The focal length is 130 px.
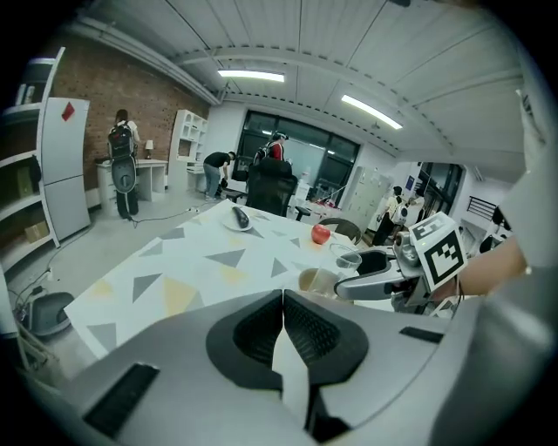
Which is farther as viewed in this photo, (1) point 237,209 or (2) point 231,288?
(1) point 237,209

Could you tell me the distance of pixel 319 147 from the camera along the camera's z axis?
3390mm

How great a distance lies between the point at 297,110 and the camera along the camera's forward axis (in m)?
2.850

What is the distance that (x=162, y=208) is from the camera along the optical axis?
174.5 centimetres

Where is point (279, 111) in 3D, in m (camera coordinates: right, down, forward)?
(-0.047, -3.149, 2.962)

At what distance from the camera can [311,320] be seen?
0.232ft

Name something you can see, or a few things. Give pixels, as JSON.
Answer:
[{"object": "bowl", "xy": [318, 280]}]

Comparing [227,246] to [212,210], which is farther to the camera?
[212,210]

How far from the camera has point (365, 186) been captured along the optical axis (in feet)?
9.971

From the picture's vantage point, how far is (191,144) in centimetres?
278.9

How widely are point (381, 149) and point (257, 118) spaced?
3713 mm

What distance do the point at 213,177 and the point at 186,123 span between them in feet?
5.292

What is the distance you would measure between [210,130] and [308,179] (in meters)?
3.211

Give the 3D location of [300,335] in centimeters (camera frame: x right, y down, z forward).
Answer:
(1.4, 8.2, 7.9)

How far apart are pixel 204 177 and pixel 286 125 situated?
106.64 inches

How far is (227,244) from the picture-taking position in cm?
35.3

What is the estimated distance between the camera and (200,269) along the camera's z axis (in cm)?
24.5

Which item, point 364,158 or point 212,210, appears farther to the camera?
point 364,158
